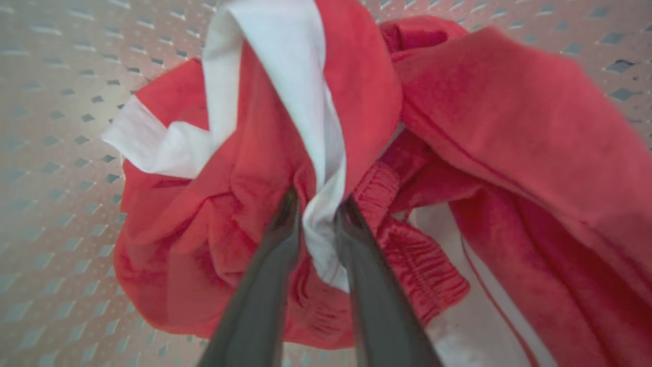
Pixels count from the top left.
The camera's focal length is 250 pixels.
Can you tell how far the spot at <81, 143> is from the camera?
11.2 centimeters.
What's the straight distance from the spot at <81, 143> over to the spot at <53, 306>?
7.6 centimeters.
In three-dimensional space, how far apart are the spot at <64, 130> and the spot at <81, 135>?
0.8 centimeters.
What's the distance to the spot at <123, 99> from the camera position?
11.8 centimeters.
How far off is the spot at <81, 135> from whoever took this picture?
11.0 centimeters.
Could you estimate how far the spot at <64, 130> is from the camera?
10.3 centimeters.
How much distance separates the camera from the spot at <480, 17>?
12.1 centimeters.
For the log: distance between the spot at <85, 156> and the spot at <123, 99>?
3.3 centimeters.
